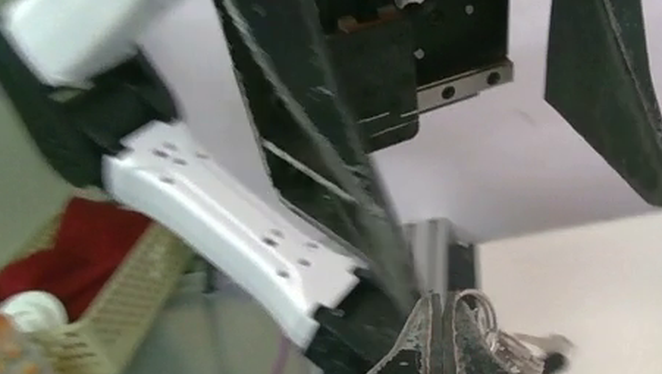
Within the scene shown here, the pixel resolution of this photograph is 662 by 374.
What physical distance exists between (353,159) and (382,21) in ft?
0.193

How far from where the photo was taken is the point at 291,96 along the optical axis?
182 mm

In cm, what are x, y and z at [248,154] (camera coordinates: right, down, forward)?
(-9.4, -3.7, 79.9)

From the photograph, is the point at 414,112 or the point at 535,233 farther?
the point at 535,233

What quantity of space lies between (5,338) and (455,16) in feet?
1.846

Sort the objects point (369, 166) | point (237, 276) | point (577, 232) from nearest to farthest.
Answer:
point (369, 166) → point (237, 276) → point (577, 232)

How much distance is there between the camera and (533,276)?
64.4 cm

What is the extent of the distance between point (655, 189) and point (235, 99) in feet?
2.016

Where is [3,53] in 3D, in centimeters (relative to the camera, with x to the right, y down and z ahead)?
(-20.9, -8.5, 46.6)

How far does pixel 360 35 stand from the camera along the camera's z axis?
214mm

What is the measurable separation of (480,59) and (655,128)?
7.5cm

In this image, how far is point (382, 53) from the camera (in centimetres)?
22.0

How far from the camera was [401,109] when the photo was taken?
235 millimetres

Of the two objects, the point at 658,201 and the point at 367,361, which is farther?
the point at 367,361

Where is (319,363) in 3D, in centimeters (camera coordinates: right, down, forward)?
(-0.8, 13.0, 46.9)

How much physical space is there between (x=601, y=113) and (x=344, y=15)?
9.5 cm

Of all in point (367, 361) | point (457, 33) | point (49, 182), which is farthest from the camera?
point (49, 182)

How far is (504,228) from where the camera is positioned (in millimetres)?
784

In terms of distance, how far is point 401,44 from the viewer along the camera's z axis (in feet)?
0.723

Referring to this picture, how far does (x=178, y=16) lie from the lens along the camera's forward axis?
2.394ft

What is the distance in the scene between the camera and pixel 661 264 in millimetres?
592

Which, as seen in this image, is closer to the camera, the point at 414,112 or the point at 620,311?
the point at 414,112

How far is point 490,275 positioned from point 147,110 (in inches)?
14.85
